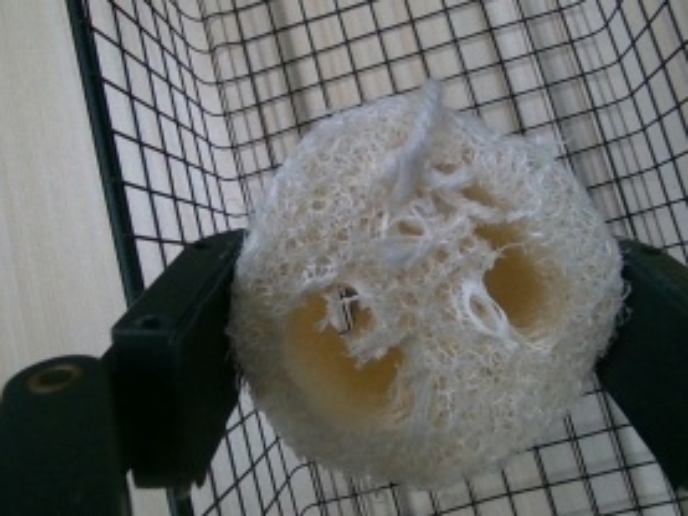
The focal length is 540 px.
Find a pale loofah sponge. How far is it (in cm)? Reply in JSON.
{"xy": [428, 281], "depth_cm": 6.9}
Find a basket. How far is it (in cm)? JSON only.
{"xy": [589, 33], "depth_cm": 19.0}
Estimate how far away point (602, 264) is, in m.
0.070
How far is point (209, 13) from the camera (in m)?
0.210
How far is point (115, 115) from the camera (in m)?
0.212
